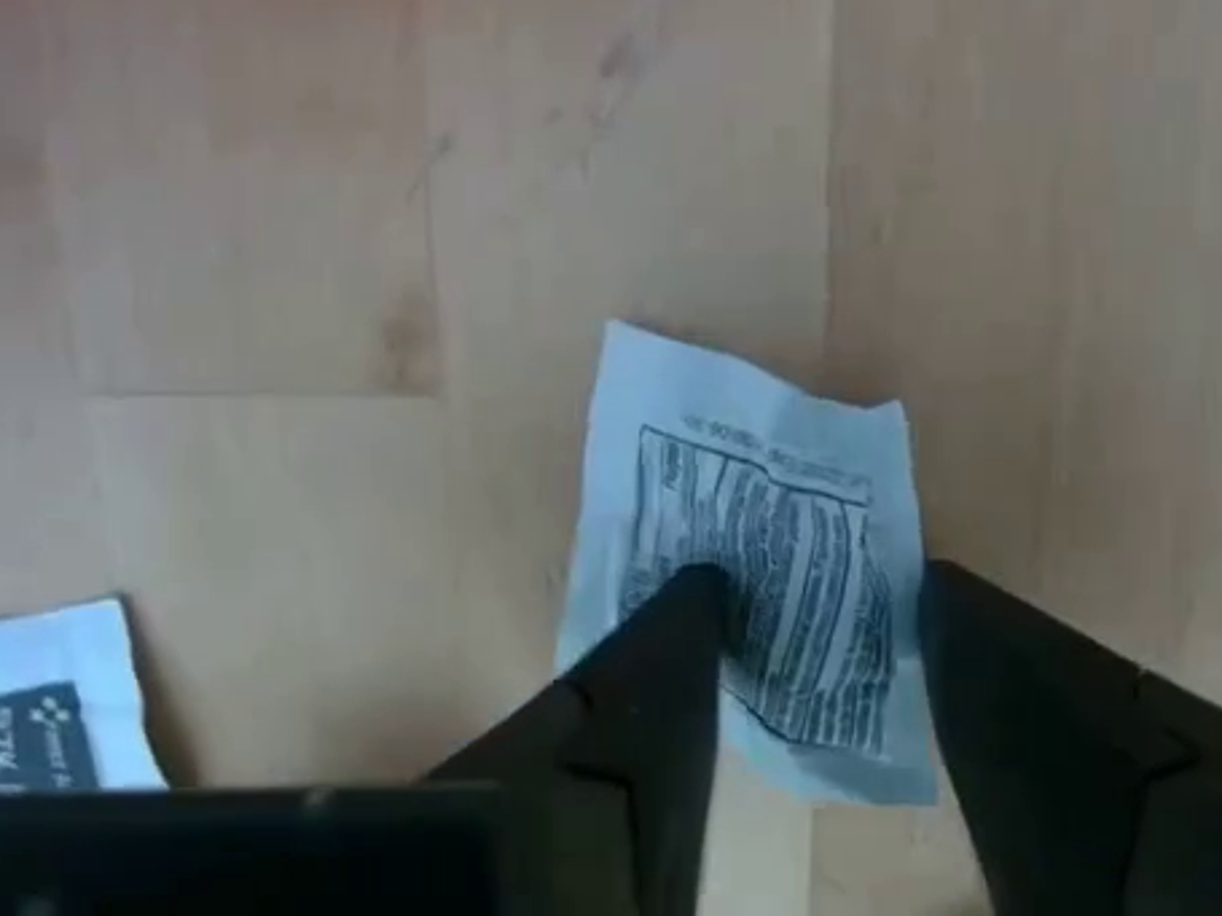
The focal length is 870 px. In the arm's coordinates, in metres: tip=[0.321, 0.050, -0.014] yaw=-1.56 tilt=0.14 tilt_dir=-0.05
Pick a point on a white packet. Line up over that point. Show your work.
White packet: pixel (745, 474)
Going straight down, the gripper lands at: (812, 592)
Gap right in the picture ≈ -0.009 m
Gap up in the picture ≈ 0.017 m
Picture right, in the arm's axes = (cos(yaw), sin(yaw)) = (cos(-1.56), sin(-1.56)) = (0.011, -1.000)
Picture up, in the arm's axes = (-sin(yaw), cos(yaw)) = (1.000, 0.011)
Move = gap right × picture right + gap up × picture up = -0.009 × (0.011, -1.000) + 0.017 × (1.000, 0.011) = (0.017, 0.009) m
Goal = tip + move = (0.321, 0.050) + (0.017, 0.009) = (0.338, 0.059) m
Length of the move = √(0.017² + 0.009²) = 0.019 m
Lined up before the move (within 0.02 m)? 0.019 < 0.02, so yes
